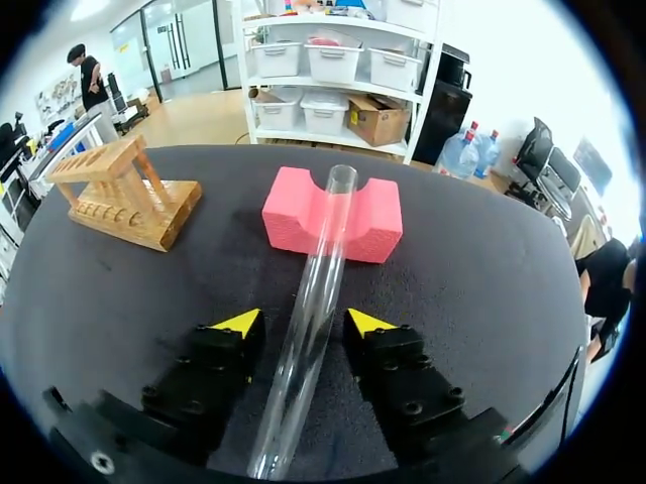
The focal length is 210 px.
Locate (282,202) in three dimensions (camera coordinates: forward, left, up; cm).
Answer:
(12.5, 1.7, 1.9)

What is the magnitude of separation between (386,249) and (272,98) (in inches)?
59.62

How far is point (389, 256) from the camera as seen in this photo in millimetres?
145

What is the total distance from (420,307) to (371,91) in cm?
126.5

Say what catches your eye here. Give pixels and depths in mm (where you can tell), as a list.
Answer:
- test tube (314, 291): 101 mm
- rack (127, 198)
- pink foam block (375, 224): 113 mm

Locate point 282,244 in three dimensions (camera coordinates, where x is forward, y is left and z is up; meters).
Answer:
(0.142, 0.019, -0.006)

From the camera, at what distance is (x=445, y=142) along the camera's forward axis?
116.4 cm

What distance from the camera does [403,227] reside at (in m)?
0.161

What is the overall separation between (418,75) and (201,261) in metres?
1.722

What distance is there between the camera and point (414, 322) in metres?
0.118

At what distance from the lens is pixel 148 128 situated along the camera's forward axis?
82.72 inches

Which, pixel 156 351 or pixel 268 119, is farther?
pixel 268 119

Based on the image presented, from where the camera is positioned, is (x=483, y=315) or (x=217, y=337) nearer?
(x=217, y=337)

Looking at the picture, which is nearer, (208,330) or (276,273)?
(208,330)

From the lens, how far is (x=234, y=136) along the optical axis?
1.717 meters

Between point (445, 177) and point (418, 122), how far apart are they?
1.232 metres

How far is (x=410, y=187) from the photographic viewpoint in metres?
0.191

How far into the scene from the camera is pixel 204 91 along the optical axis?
109.47 inches
